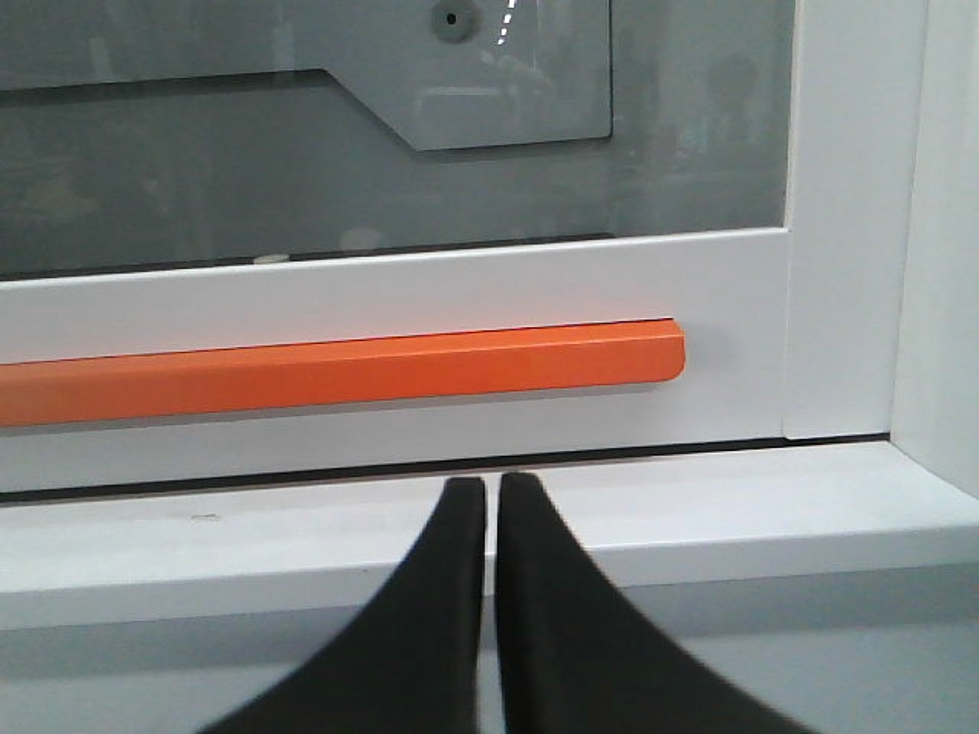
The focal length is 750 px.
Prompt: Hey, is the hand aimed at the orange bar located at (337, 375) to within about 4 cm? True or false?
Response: False.

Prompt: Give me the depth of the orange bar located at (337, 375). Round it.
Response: 33 cm.

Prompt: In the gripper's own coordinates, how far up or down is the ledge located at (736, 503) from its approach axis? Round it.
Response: Down by 12 cm.

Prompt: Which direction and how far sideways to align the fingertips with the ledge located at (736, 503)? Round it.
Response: Right by 11 cm.

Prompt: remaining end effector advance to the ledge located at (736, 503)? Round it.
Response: 18 cm.

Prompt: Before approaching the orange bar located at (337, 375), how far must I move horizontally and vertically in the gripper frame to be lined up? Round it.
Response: Left by 7 cm, down by 6 cm.

